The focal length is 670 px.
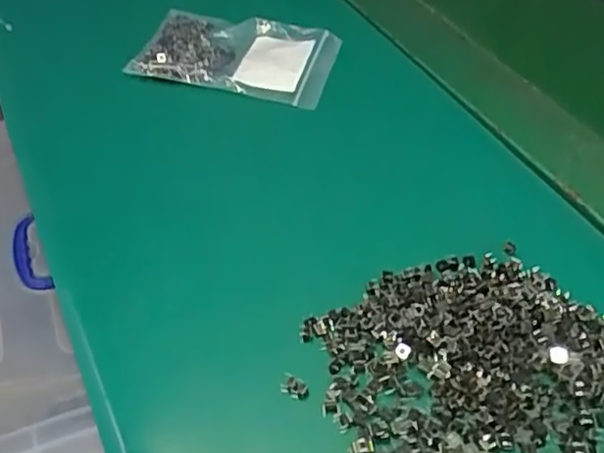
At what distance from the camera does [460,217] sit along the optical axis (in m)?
0.693

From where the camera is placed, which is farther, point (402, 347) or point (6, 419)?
point (6, 419)

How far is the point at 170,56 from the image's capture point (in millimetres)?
519

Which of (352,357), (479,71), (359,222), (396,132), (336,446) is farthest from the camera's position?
(359,222)

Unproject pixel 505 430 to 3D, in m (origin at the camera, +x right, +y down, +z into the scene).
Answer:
(0.094, 0.094, 0.304)

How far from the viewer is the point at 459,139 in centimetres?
61.1

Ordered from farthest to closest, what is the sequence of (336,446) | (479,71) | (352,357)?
(479,71) > (352,357) > (336,446)

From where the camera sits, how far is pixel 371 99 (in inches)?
22.49

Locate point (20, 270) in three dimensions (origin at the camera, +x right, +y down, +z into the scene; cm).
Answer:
(-38.2, 5.9, 88.7)

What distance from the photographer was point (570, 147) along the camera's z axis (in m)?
0.445

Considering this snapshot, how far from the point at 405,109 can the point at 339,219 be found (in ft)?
0.541

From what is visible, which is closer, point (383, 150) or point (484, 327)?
point (484, 327)

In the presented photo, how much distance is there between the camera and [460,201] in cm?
67.6

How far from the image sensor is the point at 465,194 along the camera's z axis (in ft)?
2.195

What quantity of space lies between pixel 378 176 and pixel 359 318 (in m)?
0.318

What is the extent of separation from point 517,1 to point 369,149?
537 mm

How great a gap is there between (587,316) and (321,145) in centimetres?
32.3

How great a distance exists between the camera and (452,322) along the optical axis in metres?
0.341

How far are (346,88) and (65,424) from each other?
46.1 cm

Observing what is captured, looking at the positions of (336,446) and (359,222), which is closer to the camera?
(336,446)

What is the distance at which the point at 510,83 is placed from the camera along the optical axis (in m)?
0.506

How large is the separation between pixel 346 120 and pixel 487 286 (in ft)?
0.904

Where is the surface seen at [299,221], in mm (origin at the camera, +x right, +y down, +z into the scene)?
(-3, -5, 717)
